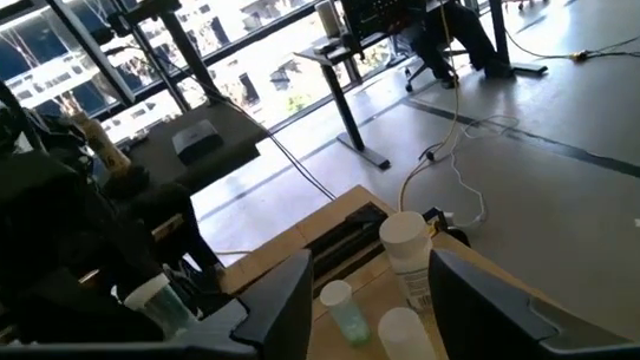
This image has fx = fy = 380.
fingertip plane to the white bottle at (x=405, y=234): 189 mm
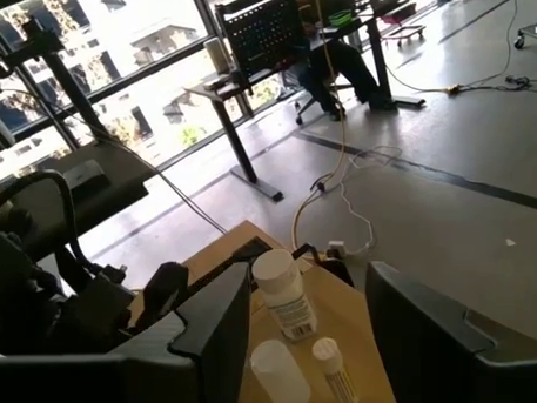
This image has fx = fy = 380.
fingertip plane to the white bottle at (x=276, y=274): 199 mm
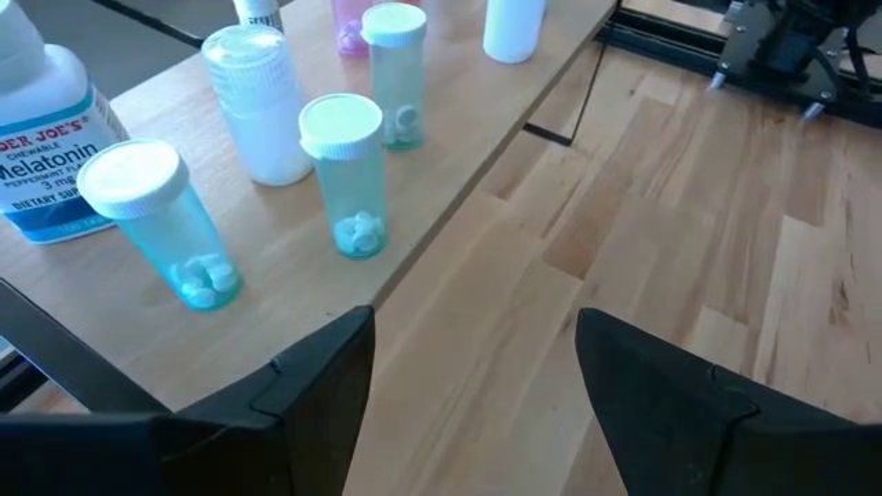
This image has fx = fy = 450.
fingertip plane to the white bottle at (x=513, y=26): 197 mm
